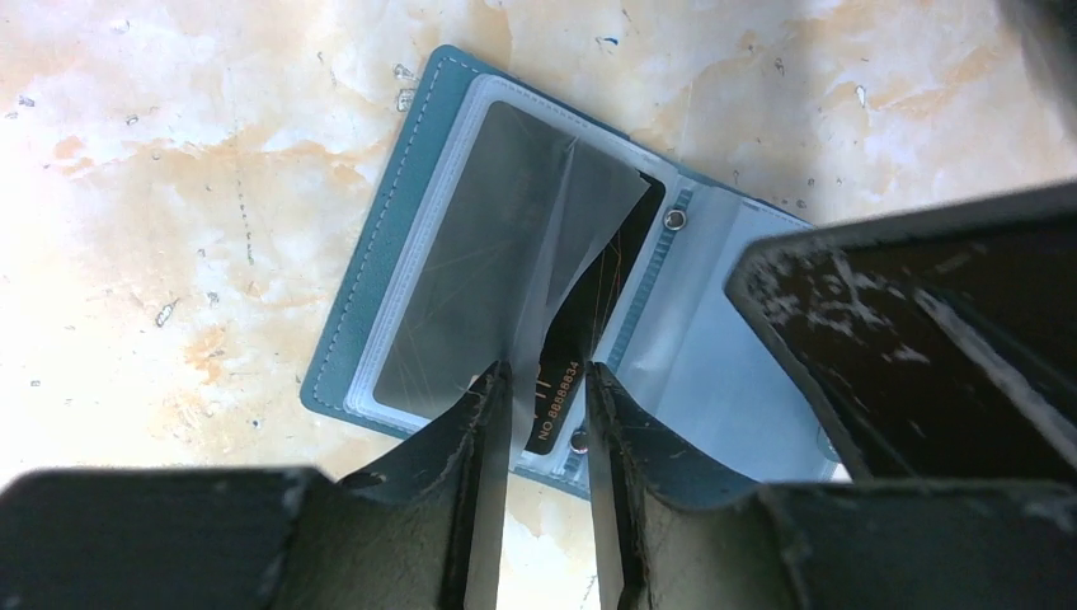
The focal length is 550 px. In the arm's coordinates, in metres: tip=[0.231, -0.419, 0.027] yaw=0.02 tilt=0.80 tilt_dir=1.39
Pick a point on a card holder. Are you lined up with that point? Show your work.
Card holder: pixel (517, 242)
Spot straight below the gripper: (540, 368)
Error right in the picture ≈ -0.007 m
Error up in the picture ≈ 0.036 m
Picture right, in the arm's axes = (cos(yaw), sin(yaw)) = (cos(0.02), sin(0.02)) = (1.000, 0.020)
Picture up, in the arm's axes = (-sin(yaw), cos(yaw)) = (-0.020, 1.000)
Move = error right × picture right + error up × picture up = -0.007 × (1.000, 0.020) + 0.036 × (-0.020, 1.000) = (-0.008, 0.036) m
Goal = tip + move = (0.231, -0.419) + (-0.008, 0.036) = (0.223, -0.383) m
Length of the move = √((-0.008)² + 0.036²) = 0.037 m
Lined up (within 0.02 m)? 0.037 ≥ 0.02, so no
